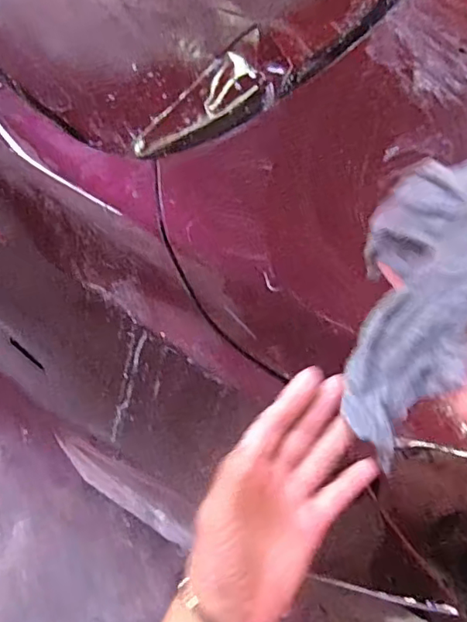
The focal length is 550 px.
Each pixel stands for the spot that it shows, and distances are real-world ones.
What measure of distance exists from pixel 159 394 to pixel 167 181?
0.839 feet

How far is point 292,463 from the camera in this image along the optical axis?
0.435 metres

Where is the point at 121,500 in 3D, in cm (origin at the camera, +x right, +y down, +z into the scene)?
(-26.6, 44.5, 130.0)

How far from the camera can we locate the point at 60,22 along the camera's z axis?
56.2 centimetres

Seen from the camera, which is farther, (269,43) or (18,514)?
(18,514)

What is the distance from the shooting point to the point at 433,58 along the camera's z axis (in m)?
0.744

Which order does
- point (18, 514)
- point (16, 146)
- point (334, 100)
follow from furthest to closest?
point (18, 514) → point (334, 100) → point (16, 146)

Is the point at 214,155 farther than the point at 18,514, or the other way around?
the point at 18,514

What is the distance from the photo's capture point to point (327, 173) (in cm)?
64.0

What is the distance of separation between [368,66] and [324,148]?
0.155 metres

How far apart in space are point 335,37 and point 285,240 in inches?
14.67

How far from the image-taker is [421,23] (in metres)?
0.760

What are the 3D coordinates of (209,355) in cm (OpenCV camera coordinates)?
(-2.8, 4.8, 60.8)

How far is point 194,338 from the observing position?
60.4cm

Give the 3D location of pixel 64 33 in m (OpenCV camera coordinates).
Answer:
(-0.185, -0.305, 0.566)

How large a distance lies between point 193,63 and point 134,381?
393 millimetres

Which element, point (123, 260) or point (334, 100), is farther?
point (334, 100)

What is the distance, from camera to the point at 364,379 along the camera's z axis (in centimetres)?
43.7

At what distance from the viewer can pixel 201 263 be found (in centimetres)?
57.0

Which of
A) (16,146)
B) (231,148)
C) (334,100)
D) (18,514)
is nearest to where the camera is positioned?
(16,146)

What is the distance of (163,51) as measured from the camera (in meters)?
0.626

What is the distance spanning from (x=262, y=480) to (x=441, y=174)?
0.868ft

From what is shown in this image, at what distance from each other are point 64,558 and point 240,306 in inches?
39.40
